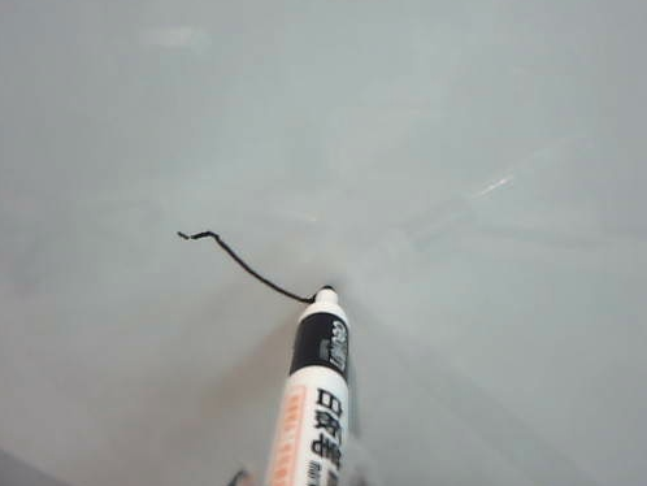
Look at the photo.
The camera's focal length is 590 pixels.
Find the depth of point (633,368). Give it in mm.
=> 153 millimetres
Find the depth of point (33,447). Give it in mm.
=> 371 millimetres
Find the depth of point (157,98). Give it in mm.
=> 198 millimetres
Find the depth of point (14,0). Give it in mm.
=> 215 millimetres
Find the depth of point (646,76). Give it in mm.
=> 125 millimetres
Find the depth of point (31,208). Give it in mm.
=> 259 millimetres
